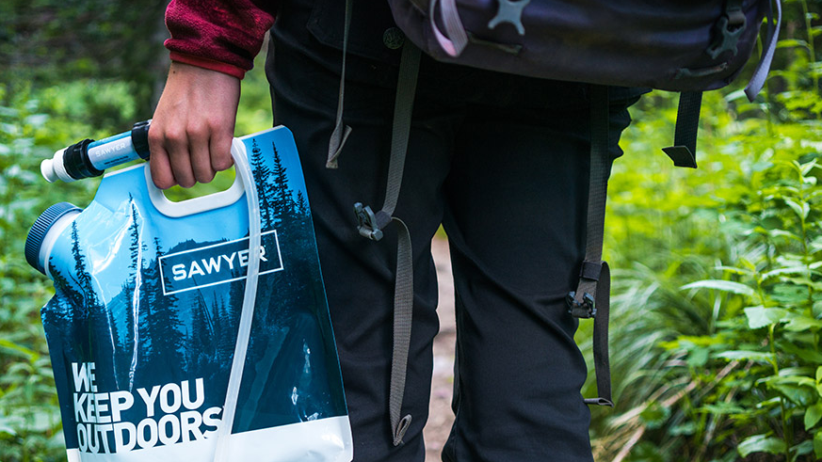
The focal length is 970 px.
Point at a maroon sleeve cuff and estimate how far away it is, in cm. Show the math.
Pixel: (210, 64)
Edges: (170, 55), (245, 71)
Size in pixels = sqrt((245 - 170)**2 + (71 - 55)**2) = 77 px
True size ~ 6.9 cm
Depth = focal length * true size / size in pixels = 970 * 6.9 / 77 = 86.9 cm
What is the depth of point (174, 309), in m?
0.942
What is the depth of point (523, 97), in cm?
90.1
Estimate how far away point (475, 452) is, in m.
0.982
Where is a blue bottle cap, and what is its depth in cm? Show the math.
Pixel: (42, 233)
Edges: (28, 262), (62, 201)
Size in pixels = sqrt((62 - 28)**2 + (262 - 201)**2) = 70 px
True size ~ 6.9 cm
Depth = focal length * true size / size in pixels = 970 * 6.9 / 70 = 95.6 cm
